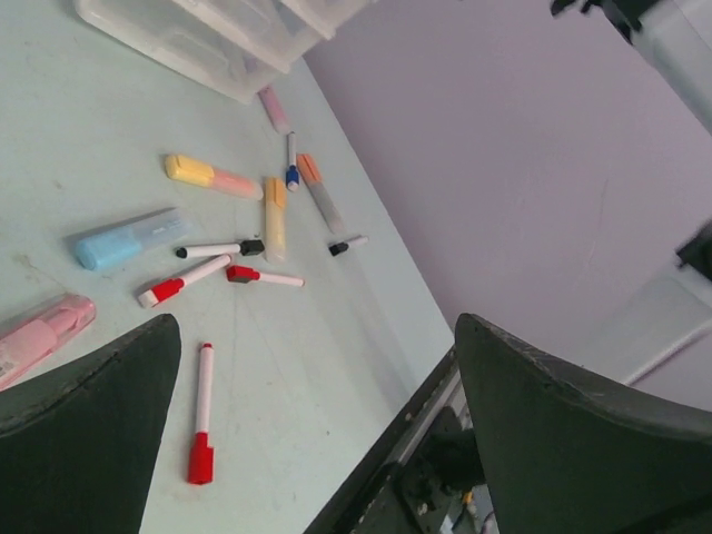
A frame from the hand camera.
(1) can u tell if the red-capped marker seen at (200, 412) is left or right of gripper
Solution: Left.
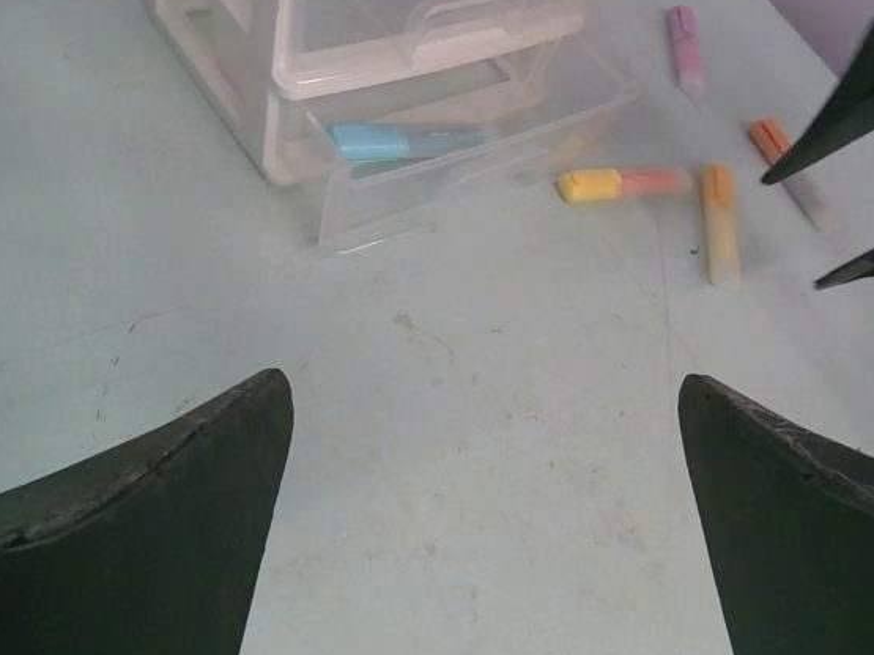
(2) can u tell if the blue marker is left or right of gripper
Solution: Left.
